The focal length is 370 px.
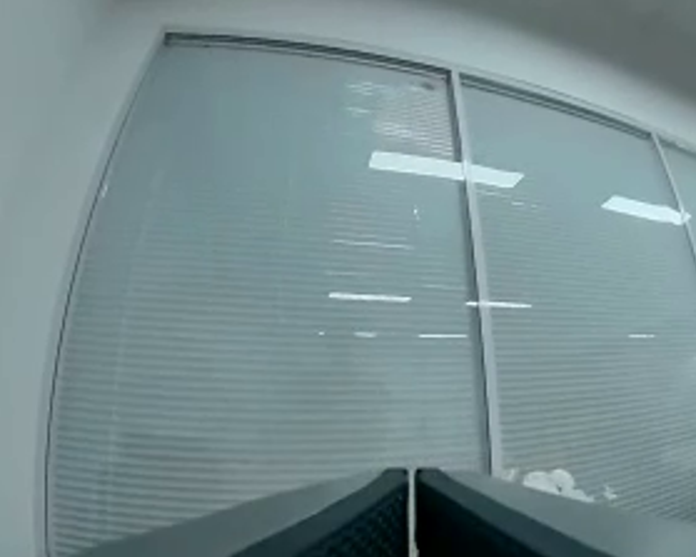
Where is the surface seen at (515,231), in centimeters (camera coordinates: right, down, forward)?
(51.5, -15.2, 109.0)

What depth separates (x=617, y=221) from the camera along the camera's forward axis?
3.867ft

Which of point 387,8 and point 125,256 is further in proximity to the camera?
point 387,8

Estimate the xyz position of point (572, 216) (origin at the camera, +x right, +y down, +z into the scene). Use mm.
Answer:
(767, -224, 1148)

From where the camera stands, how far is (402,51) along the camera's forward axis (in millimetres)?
1284

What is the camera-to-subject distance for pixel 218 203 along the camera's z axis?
1.01m

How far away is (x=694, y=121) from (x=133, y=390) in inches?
115.69

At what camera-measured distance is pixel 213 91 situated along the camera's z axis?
3.728 ft

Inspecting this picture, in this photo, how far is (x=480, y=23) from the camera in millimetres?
1475

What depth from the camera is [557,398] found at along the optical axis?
914mm

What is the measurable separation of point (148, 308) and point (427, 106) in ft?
3.52

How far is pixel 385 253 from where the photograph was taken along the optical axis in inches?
39.95

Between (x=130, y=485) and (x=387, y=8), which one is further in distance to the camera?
(x=387, y=8)

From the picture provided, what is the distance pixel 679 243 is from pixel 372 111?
4.441 ft

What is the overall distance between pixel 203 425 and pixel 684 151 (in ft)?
7.87

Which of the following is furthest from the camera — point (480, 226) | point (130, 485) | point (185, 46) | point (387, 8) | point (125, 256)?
point (387, 8)

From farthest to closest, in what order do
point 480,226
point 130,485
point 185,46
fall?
point 185,46 → point 480,226 → point 130,485

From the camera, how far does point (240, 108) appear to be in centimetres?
112.4

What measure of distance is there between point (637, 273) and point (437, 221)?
30.91 inches

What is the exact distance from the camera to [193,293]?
91.6 cm

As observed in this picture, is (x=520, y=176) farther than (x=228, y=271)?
Yes

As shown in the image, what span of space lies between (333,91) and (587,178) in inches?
38.85

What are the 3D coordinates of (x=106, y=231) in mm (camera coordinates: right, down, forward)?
(-644, -127, 940)
